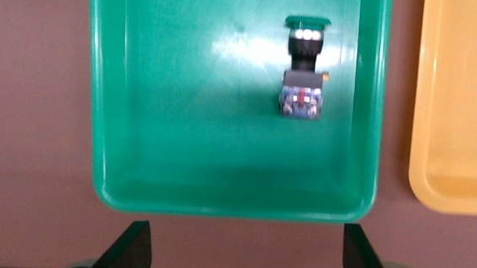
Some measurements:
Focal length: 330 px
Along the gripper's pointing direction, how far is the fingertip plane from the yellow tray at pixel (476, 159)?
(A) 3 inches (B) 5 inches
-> B
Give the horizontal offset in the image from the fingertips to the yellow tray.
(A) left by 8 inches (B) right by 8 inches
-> B
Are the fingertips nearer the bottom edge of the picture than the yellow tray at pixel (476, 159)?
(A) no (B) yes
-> B
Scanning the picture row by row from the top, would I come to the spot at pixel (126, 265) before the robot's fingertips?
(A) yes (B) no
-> B
